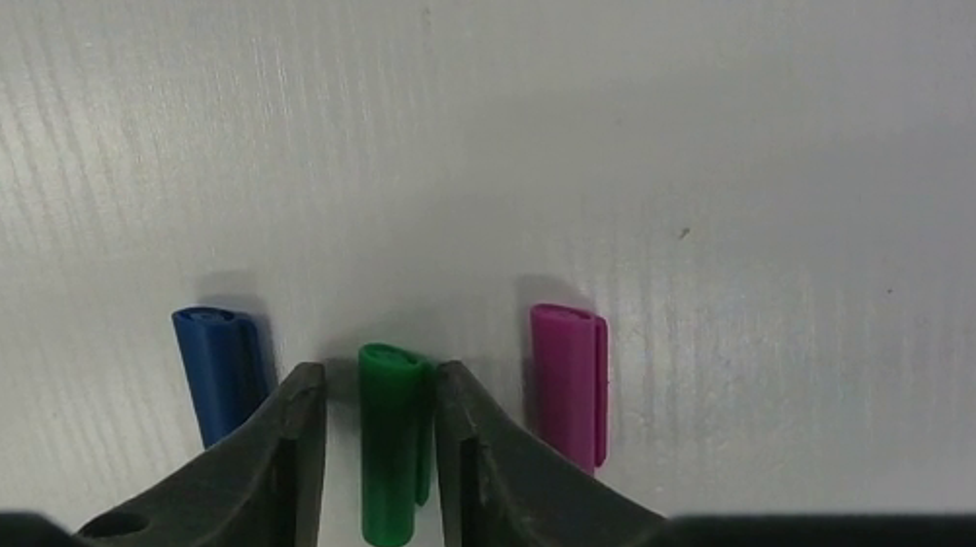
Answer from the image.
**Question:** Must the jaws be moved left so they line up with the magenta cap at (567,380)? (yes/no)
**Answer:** No.

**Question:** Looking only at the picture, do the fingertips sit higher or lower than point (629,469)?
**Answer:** Higher.

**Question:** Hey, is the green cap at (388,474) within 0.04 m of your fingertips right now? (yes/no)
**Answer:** Yes.

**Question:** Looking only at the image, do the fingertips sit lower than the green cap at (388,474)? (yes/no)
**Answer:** No.

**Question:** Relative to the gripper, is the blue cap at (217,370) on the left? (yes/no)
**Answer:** Yes.

